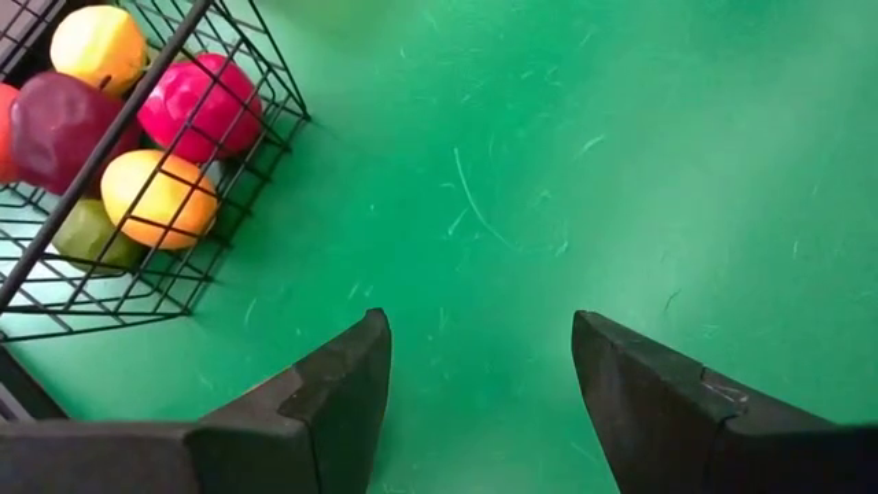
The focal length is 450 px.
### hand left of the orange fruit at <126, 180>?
No.

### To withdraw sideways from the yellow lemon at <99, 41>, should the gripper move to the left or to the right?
Right.

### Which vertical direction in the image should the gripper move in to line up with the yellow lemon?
Up.

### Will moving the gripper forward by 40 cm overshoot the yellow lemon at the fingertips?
Yes.

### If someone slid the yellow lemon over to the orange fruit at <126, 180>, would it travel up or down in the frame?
Down.

